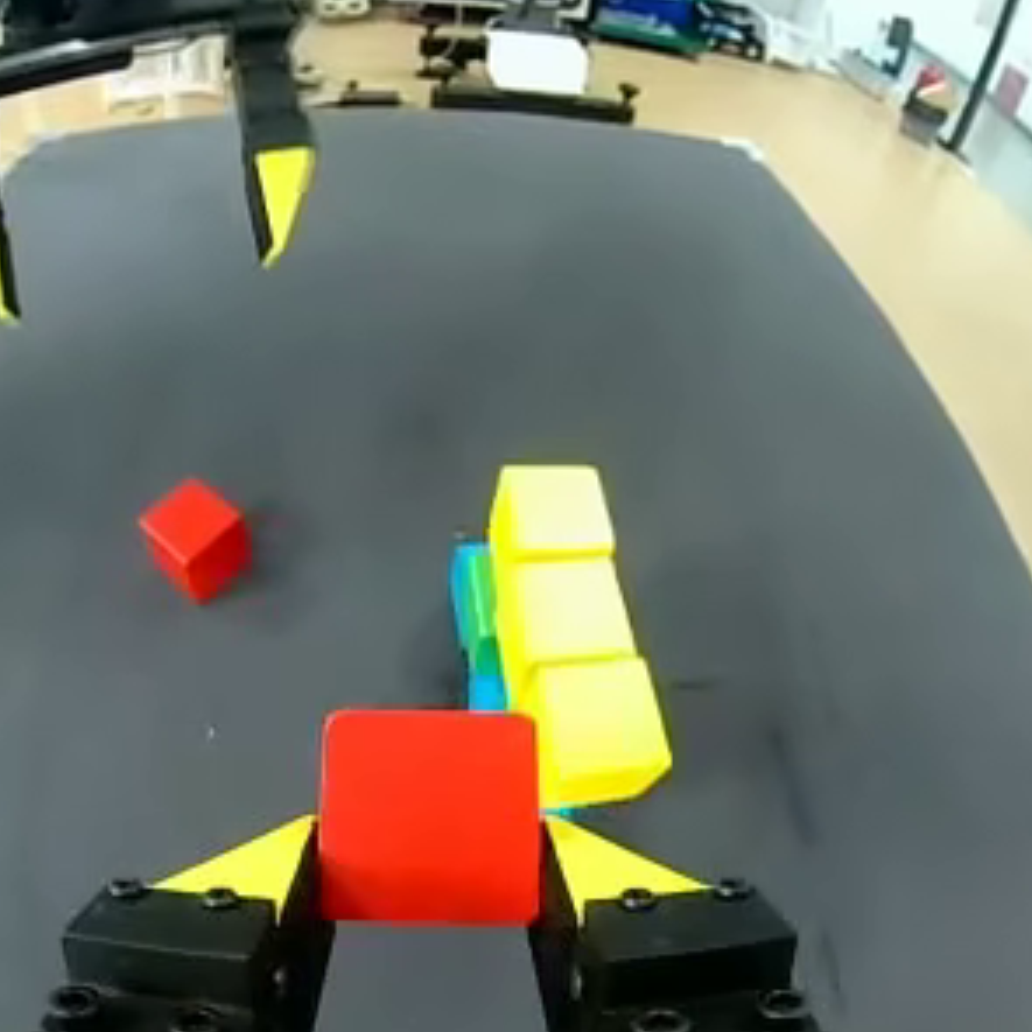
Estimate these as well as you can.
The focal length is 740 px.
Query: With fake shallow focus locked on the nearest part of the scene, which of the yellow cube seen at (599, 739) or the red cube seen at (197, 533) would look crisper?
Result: the yellow cube
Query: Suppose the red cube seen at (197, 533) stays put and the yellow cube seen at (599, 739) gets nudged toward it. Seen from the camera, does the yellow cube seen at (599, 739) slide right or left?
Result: left
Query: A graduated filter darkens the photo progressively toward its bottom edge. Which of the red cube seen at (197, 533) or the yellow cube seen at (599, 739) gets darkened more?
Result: the yellow cube
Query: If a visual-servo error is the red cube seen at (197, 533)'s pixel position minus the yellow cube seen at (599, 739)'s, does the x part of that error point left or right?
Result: left
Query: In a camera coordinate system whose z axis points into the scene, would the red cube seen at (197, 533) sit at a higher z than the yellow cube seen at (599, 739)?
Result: yes
